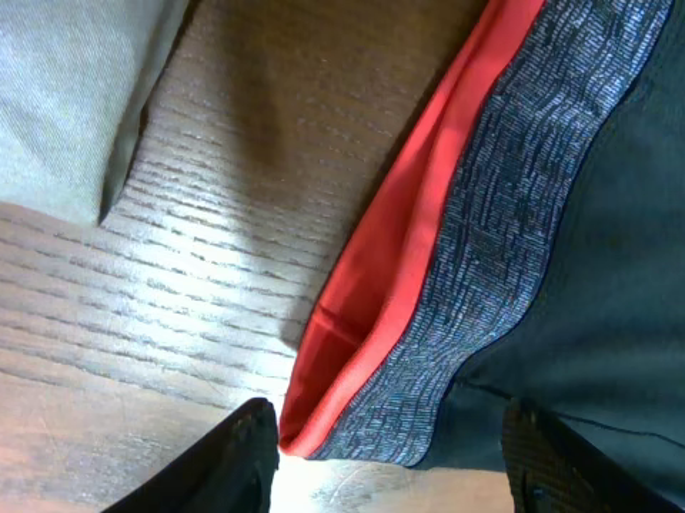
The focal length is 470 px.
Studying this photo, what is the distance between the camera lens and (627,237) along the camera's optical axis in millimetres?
157

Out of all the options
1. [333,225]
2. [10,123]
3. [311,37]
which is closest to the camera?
[10,123]

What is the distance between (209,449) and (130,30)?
8.0 centimetres

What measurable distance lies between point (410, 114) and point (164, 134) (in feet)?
0.223

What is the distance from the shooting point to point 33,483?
0.166m

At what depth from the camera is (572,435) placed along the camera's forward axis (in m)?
0.071

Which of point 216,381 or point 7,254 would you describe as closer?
point 7,254

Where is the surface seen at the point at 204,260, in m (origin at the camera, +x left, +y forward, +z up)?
(0.041, 0.144, -0.001)

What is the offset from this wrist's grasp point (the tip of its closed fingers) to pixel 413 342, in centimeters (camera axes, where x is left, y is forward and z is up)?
(-1.2, 4.4, 0.8)

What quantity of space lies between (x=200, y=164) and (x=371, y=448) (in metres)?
0.107

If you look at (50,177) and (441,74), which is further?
(441,74)

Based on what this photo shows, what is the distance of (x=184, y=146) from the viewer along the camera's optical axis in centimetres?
13.1

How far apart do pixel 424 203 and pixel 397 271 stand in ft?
0.069

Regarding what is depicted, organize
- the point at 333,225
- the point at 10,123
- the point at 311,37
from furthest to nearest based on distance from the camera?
the point at 333,225, the point at 311,37, the point at 10,123

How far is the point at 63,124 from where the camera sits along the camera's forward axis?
0.323 ft

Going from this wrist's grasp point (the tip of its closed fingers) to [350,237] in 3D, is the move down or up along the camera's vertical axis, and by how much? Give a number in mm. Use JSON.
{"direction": "up", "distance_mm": 40}

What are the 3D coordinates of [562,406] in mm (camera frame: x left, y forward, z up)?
(-91, 181, -62)

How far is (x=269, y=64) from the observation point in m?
0.126

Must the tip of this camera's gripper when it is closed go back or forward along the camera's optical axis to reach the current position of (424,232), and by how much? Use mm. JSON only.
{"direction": "forward", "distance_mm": 37}

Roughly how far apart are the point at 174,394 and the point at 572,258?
145 millimetres

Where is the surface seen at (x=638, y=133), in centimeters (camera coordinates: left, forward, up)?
(-9.8, 14.3, 4.1)

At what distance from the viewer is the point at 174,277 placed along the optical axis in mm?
145

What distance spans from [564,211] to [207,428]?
5.56 inches

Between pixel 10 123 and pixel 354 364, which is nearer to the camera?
pixel 10 123

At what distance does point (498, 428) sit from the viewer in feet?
0.585

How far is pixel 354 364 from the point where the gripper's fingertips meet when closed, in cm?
4.4

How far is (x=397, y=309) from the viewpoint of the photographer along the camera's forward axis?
135mm
